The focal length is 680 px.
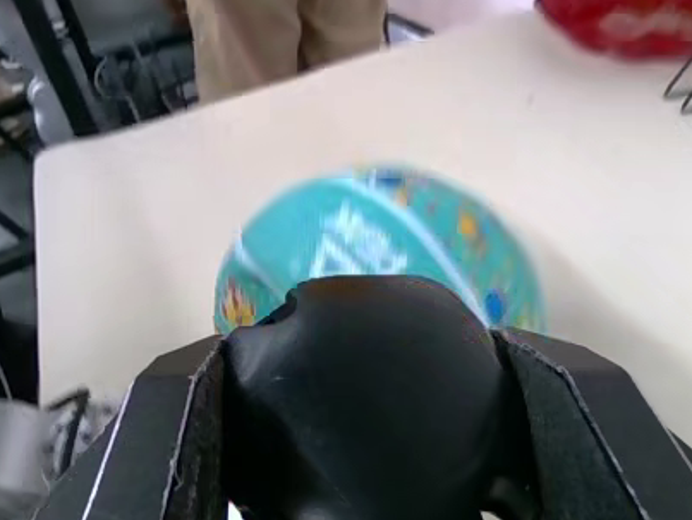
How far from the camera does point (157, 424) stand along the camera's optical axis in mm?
68

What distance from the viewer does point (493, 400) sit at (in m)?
0.084

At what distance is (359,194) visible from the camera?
31.8 cm

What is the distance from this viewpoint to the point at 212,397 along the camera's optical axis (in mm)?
82

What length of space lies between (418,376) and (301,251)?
23.1 cm

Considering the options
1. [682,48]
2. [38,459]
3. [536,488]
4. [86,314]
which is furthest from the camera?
[682,48]

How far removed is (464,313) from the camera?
0.095 m

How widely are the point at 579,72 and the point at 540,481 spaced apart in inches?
26.70

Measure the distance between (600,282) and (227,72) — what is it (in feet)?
3.153

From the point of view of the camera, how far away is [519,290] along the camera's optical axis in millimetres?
325

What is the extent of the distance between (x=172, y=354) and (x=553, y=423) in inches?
1.87

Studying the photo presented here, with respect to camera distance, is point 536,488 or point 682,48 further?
point 682,48

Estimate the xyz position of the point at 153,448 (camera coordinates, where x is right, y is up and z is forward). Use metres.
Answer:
(-0.019, -0.019, 0.065)

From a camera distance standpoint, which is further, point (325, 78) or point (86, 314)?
point (325, 78)

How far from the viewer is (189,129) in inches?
29.05

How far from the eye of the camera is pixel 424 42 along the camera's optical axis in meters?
0.798

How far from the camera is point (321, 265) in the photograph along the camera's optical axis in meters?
0.302

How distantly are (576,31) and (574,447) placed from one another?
72.1 centimetres

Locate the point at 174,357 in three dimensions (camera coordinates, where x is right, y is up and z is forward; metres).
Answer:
(-0.022, -0.013, 0.085)

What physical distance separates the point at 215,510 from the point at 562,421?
0.137ft

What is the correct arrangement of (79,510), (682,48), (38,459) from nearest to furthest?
(79,510) → (38,459) → (682,48)

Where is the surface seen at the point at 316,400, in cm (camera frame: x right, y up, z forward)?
(-0.4, -1.7, 7.9)

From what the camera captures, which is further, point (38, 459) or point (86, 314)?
point (86, 314)
